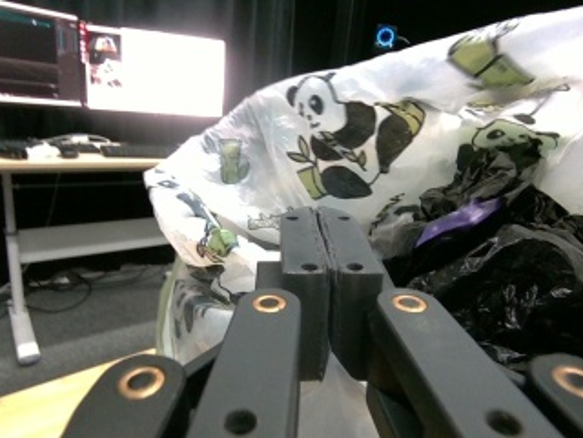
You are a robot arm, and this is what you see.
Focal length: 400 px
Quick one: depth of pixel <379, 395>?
Around 7.5 centimetres.
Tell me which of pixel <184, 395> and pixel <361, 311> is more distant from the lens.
Pixel <361, 311>, by depth.
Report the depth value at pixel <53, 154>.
130.4 centimetres from the camera.
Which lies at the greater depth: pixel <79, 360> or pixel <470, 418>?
The more distant is pixel <79, 360>.
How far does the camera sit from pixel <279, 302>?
Around 7.4 centimetres.
